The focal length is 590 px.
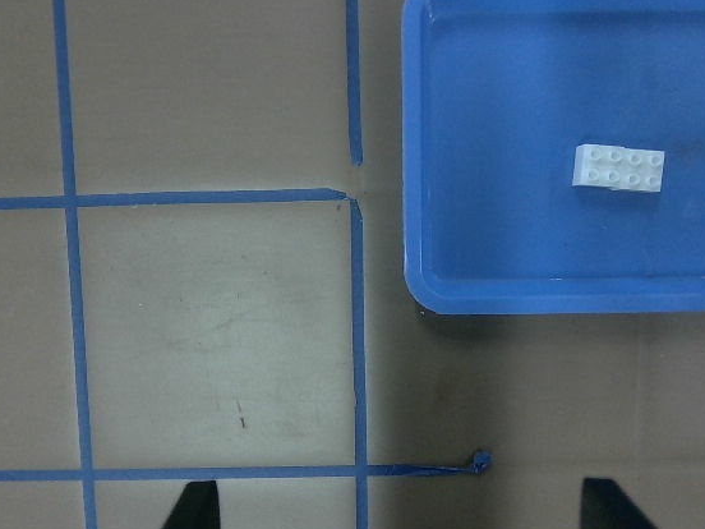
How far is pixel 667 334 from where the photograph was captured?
1.633ft

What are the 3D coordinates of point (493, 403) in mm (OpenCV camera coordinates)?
(121, 119, 507)

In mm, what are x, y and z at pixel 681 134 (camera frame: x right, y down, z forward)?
(269, -106, 484)

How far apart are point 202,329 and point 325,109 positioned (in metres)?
0.213

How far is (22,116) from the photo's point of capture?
0.499 m

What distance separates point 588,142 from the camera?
19.17 inches

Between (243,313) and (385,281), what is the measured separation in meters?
0.124

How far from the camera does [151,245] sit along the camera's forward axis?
0.504 meters

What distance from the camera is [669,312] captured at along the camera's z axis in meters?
0.498

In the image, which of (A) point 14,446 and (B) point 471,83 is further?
(A) point 14,446

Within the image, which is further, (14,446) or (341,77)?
(14,446)

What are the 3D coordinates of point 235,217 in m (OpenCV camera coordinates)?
(-0.098, -0.039, 0.501)

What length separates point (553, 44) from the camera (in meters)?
0.481

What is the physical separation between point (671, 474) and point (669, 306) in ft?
0.517

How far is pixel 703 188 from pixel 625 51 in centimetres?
12.9

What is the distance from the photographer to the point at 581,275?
0.496 meters

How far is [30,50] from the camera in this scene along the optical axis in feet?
1.621

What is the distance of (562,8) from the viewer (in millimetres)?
476

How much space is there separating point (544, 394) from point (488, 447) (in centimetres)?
6.7

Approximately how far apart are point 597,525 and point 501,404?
384 millimetres
